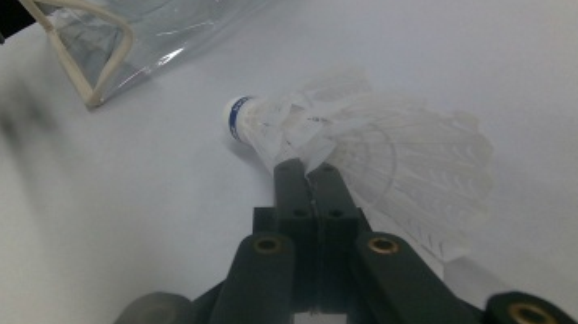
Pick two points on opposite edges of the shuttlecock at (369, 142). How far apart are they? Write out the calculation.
True span ~ 9.6 cm
Edge pixels: (288, 93), (483, 213)
Span in the image = sqrt((483 - 288)**2 + (213 - 93)**2) = 229 px
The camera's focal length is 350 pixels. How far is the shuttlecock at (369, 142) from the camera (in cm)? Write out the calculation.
Distance from the camera = focal length * true span / span in the image = 350 * 9.6 / 229 = 14.7 cm
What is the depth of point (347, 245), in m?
0.079
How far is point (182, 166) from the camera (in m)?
0.204
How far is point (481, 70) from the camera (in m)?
0.182
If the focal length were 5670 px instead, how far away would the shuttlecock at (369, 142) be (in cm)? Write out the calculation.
Distance from the camera = focal length * true span / span in the image = 5670 * 9.6 / 229 = 237.7 cm
